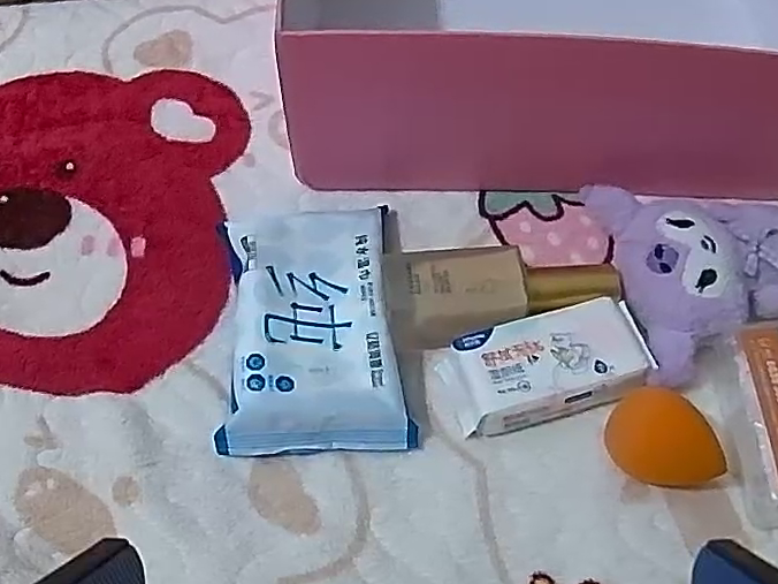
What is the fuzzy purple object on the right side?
It is a plush toy with a pale face.
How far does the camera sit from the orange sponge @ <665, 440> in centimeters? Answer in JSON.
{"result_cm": 31.8}
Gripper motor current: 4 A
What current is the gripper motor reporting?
The gripper motor is reporting 4 A.
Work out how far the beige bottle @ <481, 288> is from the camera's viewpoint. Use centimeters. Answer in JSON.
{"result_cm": 34.9}
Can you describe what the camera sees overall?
Several small items are laid out on a soft, pale blanket printed with cartoon designs, including a big red bear face. Among them are packs of wipes or tissues, a beige bottle, a plush toy and an orange teardrop-shaped sponge. A pink box stands behind them, and the tips of two dark gripper fingers show at the bottom.
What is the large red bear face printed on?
The pale blanket
